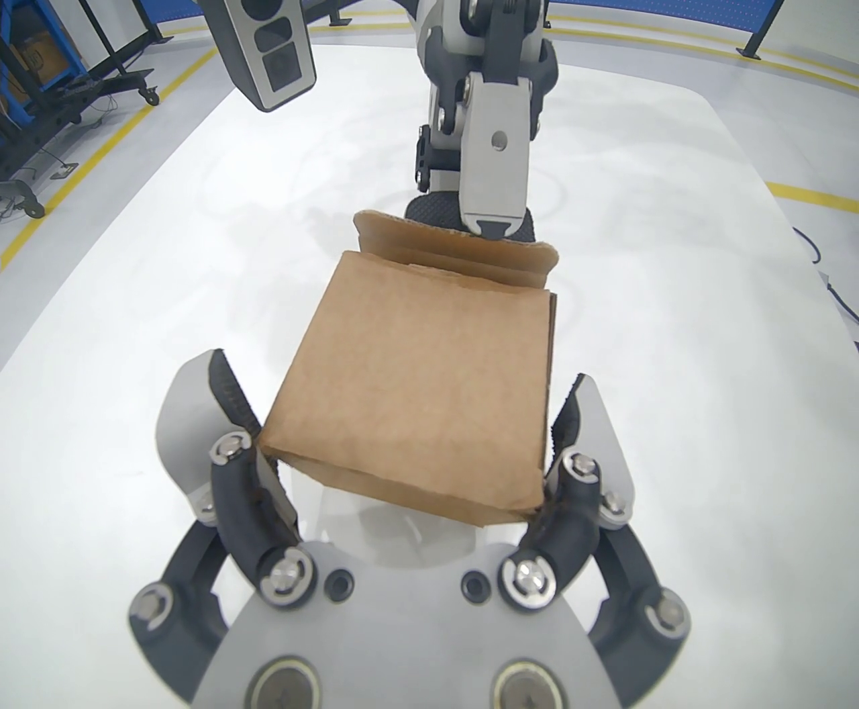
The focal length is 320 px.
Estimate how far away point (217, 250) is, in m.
0.239
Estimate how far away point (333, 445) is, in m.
0.089
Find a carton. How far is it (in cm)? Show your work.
Location: (413, 395)
Edge pixels: (300, 345), (548, 391)
Apparent size = √((548 - 300)² + (391 - 345)²) = 252 px
True size ≈ 8.0 cm
Depth = focal length × true size / apparent size = 320 × 8.0 / 252 = 10.2 cm
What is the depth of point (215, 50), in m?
2.119
